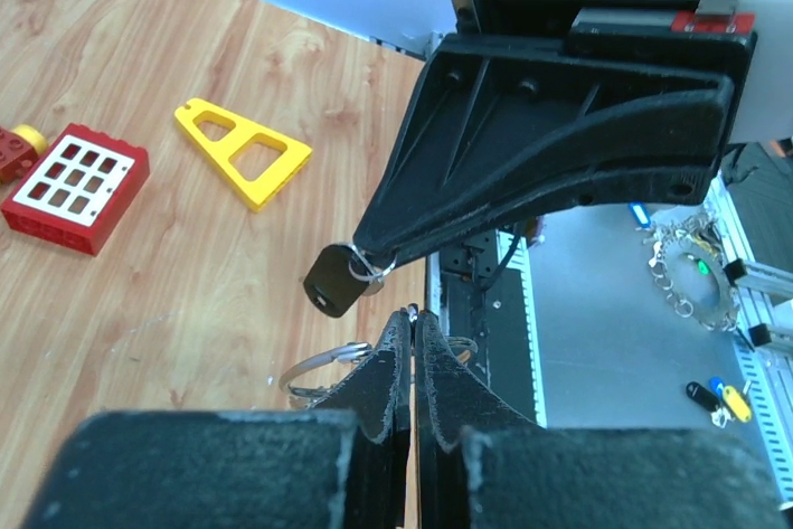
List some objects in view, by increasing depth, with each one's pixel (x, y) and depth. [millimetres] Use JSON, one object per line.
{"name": "red toy window block", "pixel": [74, 197], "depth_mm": 375}
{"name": "yellow plastic triangular piece", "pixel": [243, 132], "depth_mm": 491}
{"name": "yellow key", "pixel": [732, 397], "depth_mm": 608}
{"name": "metal ring", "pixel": [715, 315], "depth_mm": 675}

